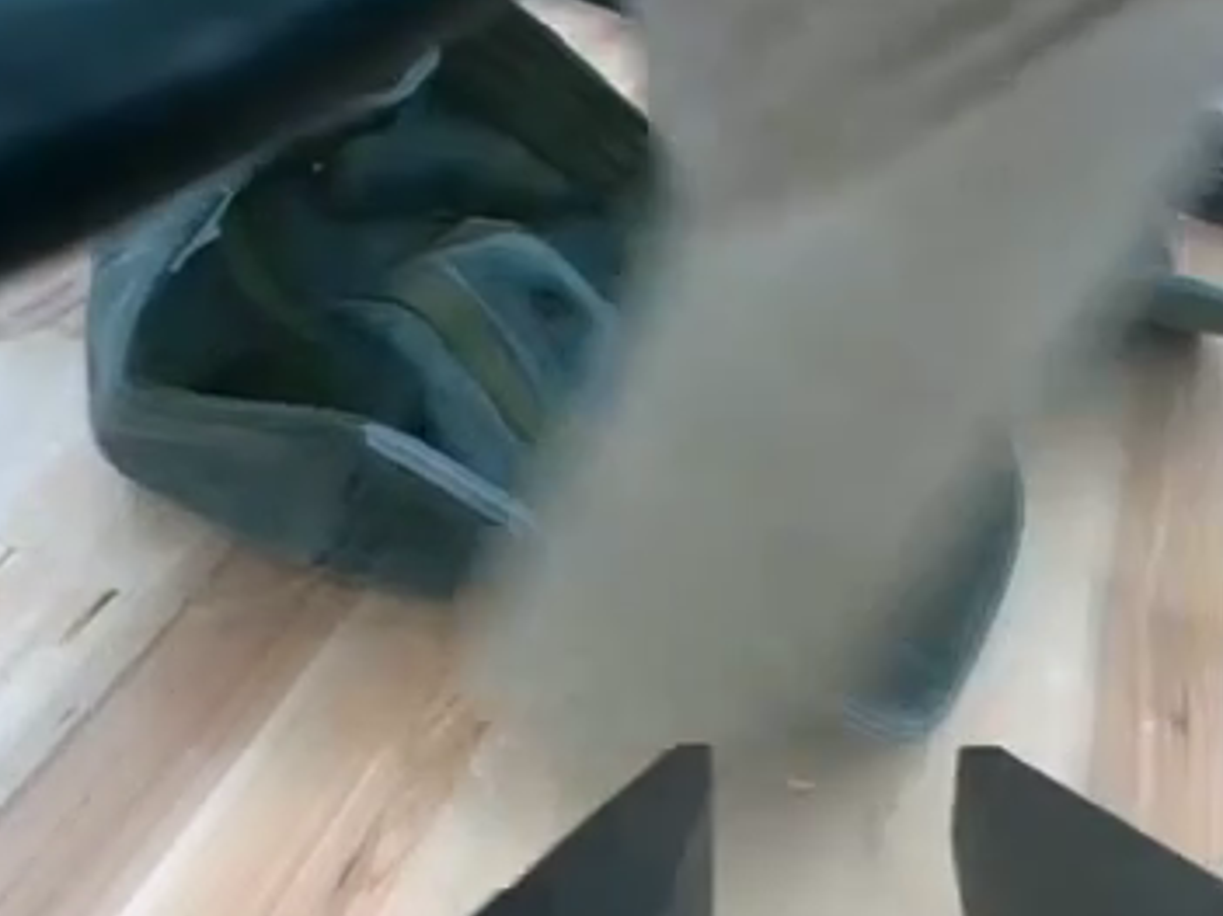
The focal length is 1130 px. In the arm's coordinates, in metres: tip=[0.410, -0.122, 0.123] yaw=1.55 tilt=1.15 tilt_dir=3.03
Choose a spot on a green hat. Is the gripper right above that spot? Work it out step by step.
Green hat: pixel (371, 318)
Spot straight below the gripper: below the picture
Offset right in the picture ≈ -0.091 m
Offset up in the picture ≈ 0.189 m
Picture right, in the arm's axes = (cos(yaw), sin(yaw)) = (cos(1.55), sin(1.55)) = (0.021, 1.000)
Picture up, in the arm's axes = (-sin(yaw), cos(yaw)) = (-1.000, 0.021)
Move = offset right * picture right + offset up * picture up = -0.091 * (0.021, 1.000) + 0.189 * (-1.000, 0.021) = (-0.191, -0.087) m
Goal = tip + move = (0.410, -0.122) + (-0.191, -0.087) = (0.219, -0.209) m
Length of the move = sqrt((-0.191)^2 + (-0.087)^2) = 0.210 m
Lined up (within 0.02 m)? 0.210 >= 0.02, so no
